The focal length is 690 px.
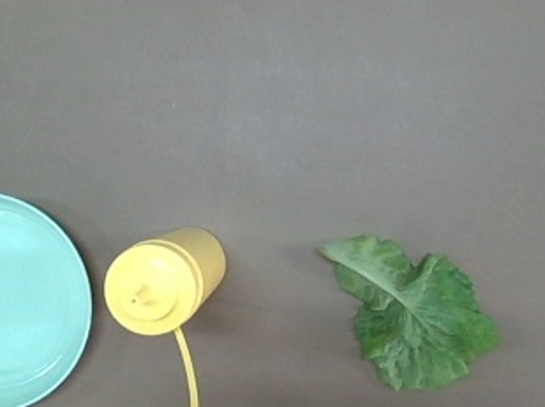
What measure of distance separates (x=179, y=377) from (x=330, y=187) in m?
0.221

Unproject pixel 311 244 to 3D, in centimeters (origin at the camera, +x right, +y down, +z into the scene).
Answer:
(3.5, 3.7, 61.2)

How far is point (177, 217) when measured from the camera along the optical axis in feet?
2.023

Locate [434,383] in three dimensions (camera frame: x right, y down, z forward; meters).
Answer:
(0.145, 0.161, 0.601)

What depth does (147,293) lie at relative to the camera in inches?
17.53

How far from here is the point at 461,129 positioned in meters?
0.604

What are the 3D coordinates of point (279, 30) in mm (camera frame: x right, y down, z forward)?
(7, -152, 610)

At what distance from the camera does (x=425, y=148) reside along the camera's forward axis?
0.606 m

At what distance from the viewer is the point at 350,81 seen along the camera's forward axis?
608 mm

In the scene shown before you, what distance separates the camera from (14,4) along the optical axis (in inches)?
24.46

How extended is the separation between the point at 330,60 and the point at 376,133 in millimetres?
76

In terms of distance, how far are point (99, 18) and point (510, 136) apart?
14.97 inches

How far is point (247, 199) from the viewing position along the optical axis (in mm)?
614

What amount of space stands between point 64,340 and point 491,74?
447 millimetres

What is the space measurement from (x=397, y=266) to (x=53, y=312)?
31.0 centimetres

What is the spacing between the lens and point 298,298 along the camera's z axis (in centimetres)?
61.3

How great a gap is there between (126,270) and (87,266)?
18.3 centimetres

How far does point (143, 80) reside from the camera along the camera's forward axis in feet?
2.022
